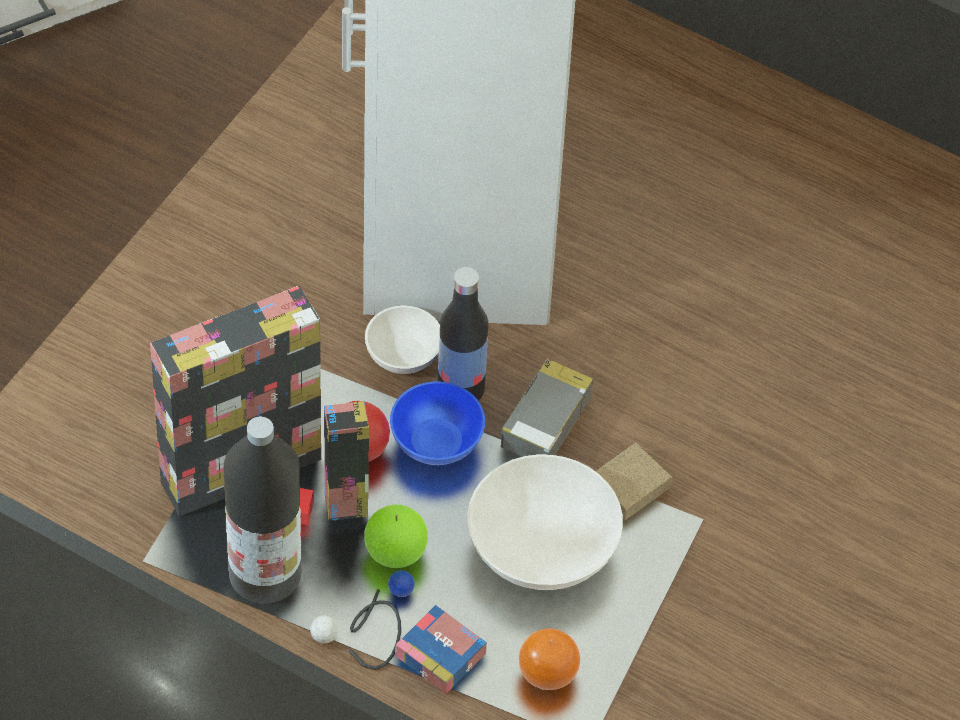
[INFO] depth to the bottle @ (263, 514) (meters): 4.05
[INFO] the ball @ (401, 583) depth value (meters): 4.20
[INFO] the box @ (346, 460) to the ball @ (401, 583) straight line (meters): 0.16
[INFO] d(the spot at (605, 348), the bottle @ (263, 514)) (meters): 0.61
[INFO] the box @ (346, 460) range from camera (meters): 4.18
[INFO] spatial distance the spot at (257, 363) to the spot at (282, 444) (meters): 0.13
